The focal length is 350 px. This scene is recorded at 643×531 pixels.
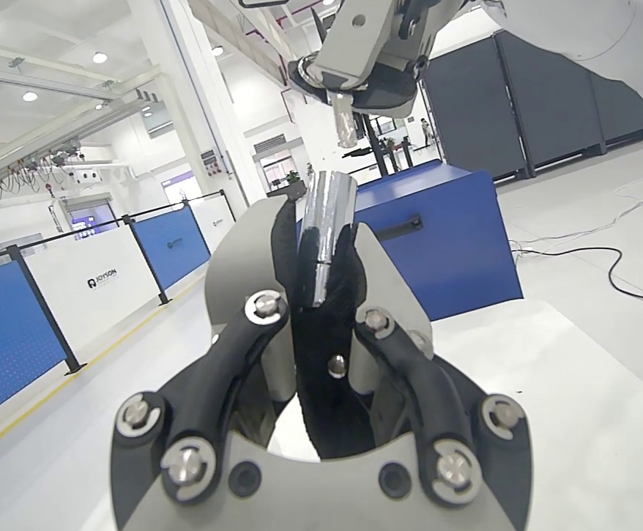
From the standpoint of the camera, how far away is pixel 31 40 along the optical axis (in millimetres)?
4171

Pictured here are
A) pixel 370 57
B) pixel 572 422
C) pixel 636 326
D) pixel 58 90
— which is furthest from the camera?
pixel 58 90

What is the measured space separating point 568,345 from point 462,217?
0.262 metres

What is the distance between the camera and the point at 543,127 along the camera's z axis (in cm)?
367.2

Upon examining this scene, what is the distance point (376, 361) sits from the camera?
87mm

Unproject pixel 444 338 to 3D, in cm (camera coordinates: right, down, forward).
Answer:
(19.2, 11.3, 55.5)

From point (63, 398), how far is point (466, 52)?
4905 millimetres

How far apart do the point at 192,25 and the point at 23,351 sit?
4547 mm

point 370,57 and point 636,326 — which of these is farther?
point 636,326

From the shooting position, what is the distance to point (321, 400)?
0.362 feet

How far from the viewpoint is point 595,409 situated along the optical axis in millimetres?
338

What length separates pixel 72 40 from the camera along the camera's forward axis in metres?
4.502

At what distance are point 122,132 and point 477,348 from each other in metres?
7.365

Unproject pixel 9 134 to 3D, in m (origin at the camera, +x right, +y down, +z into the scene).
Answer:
(-5.337, -2.212, 5.582)

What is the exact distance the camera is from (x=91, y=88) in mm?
4968

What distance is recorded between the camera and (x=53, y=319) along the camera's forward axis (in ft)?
10.225

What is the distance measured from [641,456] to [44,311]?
12.696 feet

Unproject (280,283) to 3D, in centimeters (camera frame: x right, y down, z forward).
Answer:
(-1.2, 0.5, 10.2)

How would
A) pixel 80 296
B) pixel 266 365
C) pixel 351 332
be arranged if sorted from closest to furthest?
pixel 266 365
pixel 351 332
pixel 80 296

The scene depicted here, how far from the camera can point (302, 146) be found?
7561 mm

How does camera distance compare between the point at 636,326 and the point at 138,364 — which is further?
the point at 138,364

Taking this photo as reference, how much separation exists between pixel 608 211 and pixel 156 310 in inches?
180.09
